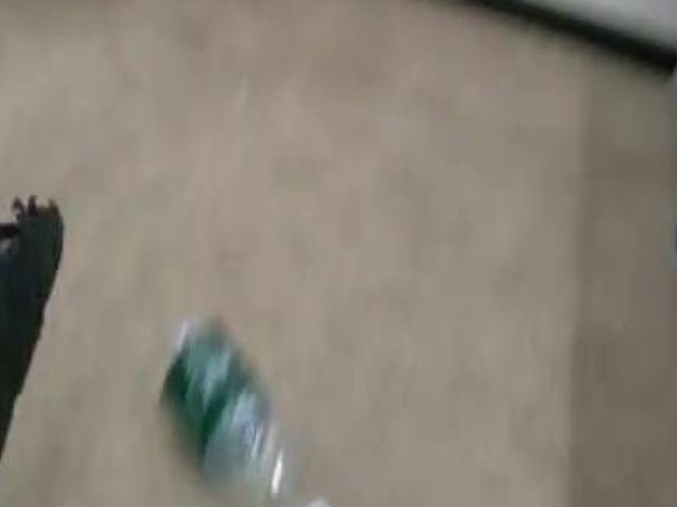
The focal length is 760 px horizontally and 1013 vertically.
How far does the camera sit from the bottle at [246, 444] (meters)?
About 0.521 m
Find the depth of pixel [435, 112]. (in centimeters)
About 101.9 cm
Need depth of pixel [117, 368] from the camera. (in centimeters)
About 60.2 cm
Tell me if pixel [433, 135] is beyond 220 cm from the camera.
No
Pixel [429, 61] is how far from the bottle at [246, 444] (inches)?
About 27.8 in
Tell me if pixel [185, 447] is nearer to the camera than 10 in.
No
